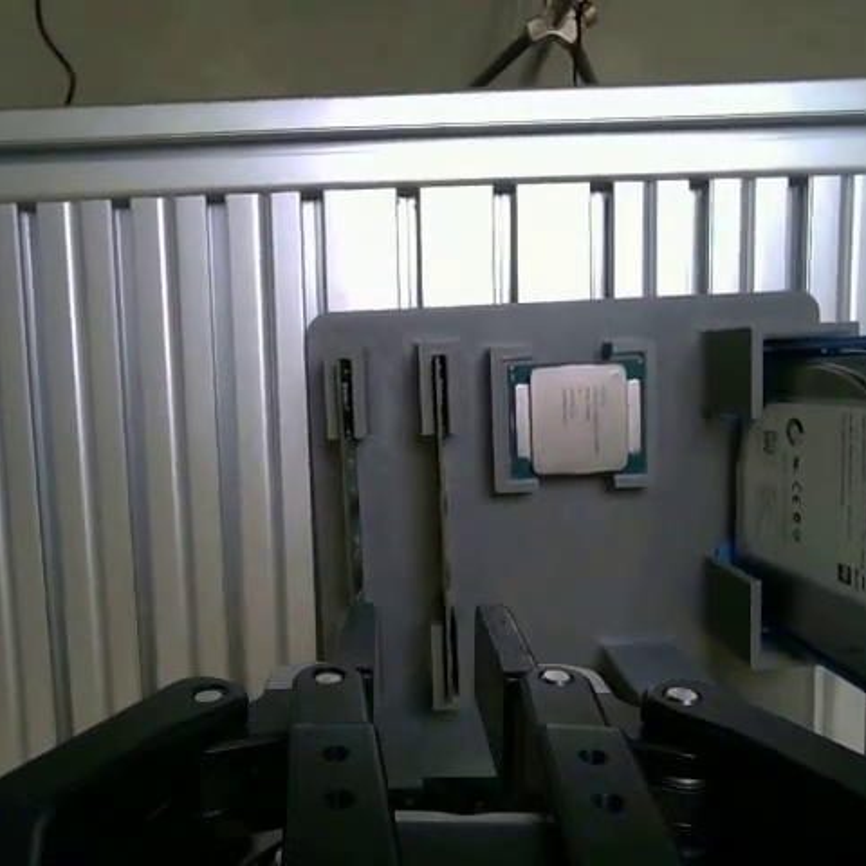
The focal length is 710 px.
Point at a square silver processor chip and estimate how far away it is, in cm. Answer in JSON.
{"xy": [580, 401], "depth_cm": 27.6}
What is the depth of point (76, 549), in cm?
30.9
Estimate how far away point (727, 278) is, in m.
0.292
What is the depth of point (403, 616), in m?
0.299
